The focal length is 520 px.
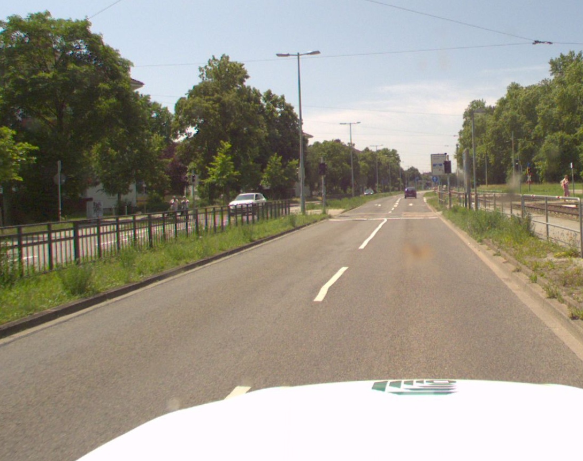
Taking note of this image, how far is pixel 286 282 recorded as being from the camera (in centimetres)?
874

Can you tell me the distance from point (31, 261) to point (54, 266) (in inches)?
33.3

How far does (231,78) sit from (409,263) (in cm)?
5698

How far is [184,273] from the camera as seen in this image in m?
10.2

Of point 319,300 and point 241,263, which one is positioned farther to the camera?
point 241,263

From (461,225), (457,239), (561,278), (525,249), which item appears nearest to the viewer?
(561,278)

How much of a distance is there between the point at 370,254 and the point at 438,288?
14.0 feet

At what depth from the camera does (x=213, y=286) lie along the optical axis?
8702 mm

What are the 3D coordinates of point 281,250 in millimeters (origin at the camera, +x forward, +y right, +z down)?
(13405, -147, 469)

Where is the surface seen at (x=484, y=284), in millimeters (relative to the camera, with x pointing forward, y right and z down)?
(7542, 2933, 823)

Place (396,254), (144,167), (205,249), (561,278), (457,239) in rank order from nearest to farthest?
(561,278), (396,254), (205,249), (457,239), (144,167)

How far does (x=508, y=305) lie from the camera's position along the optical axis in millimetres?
6139

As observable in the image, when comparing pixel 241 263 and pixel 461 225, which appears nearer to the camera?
pixel 241 263

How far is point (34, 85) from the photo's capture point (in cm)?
3385

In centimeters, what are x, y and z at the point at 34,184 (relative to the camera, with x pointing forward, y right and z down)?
(3435, -1443, -279)

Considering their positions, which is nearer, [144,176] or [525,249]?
[525,249]

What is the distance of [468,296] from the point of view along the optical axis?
679cm

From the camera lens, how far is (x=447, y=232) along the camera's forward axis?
636 inches

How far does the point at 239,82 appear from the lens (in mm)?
64271

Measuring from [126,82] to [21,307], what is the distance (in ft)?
99.8

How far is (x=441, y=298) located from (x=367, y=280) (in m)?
1.72

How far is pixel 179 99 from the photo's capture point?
2230 inches

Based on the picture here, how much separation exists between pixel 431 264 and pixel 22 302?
20.9 ft
